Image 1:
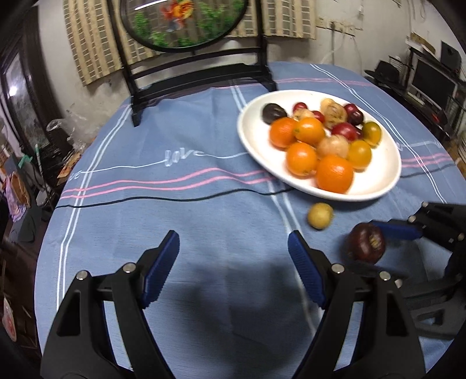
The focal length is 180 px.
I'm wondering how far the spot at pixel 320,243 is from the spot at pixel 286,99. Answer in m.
Measured point to point, the spot at pixel 286,99 and the spot at pixel 320,243 are 0.262 m apart.

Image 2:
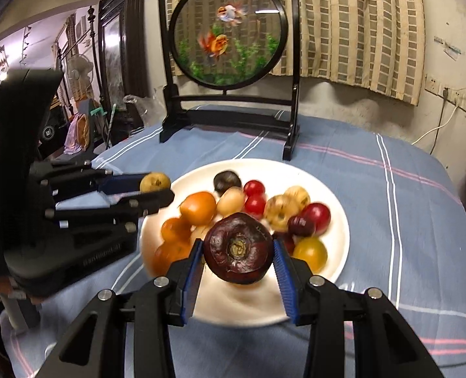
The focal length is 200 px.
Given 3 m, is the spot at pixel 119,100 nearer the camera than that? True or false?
true

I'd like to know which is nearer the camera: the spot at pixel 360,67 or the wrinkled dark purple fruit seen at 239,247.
Between the spot at pixel 360,67 and the wrinkled dark purple fruit seen at 239,247, the one closer to the camera is the wrinkled dark purple fruit seen at 239,247.

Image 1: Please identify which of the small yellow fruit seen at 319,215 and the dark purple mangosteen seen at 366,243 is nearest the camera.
Of the small yellow fruit seen at 319,215 and the dark purple mangosteen seen at 366,243, the shallower in depth is the dark purple mangosteen.

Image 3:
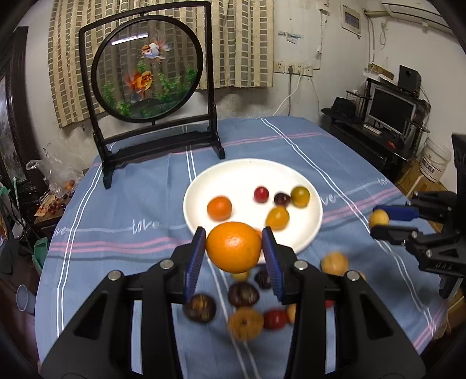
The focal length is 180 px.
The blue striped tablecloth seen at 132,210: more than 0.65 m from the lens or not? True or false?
false

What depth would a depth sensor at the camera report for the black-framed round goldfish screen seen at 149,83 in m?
Relative to the camera, the black-framed round goldfish screen seen at 149,83 sits at a depth of 0.371 m.

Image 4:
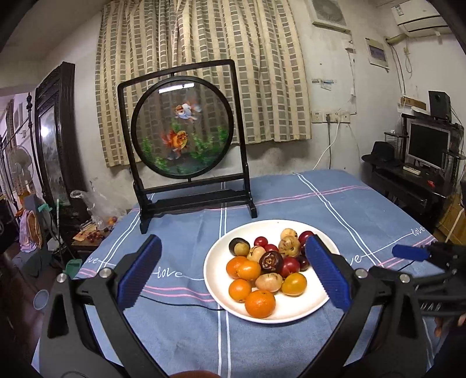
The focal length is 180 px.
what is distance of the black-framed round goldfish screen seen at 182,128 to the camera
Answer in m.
The range from the camera to the black-framed round goldfish screen seen at 182,128 is 0.472 m.

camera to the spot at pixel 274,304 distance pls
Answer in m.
Relative to the camera, the spot at pixel 274,304 sits at a depth of 0.213 m.

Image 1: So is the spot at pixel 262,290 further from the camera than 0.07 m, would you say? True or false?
true

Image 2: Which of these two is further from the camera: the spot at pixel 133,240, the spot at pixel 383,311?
Of the spot at pixel 133,240 and the spot at pixel 383,311, the camera is farther from the spot at pixel 133,240.

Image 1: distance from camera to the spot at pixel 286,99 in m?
The camera sees the spot at pixel 286,99 at a depth of 0.298 m.

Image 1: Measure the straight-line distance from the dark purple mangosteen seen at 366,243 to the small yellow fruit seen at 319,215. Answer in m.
The estimated distance from the small yellow fruit seen at 319,215 to the dark purple mangosteen seen at 366,243 is 0.056 m.

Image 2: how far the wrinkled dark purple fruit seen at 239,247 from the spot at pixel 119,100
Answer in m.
The estimated distance from the spot at pixel 119,100 to the wrinkled dark purple fruit seen at 239,247 is 1.830 m.

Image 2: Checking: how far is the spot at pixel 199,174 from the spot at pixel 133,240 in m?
The distance of the spot at pixel 199,174 from the spot at pixel 133,240 is about 0.225 m.

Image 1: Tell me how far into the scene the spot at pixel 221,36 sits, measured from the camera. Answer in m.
The photo places the spot at pixel 221,36 at a depth of 0.313 m.

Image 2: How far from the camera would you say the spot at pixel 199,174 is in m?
The camera's distance to the spot at pixel 199,174 comes out to 0.319 m.

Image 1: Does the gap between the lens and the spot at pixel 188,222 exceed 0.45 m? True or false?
false

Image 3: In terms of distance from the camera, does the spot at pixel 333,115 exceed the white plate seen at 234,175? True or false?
true

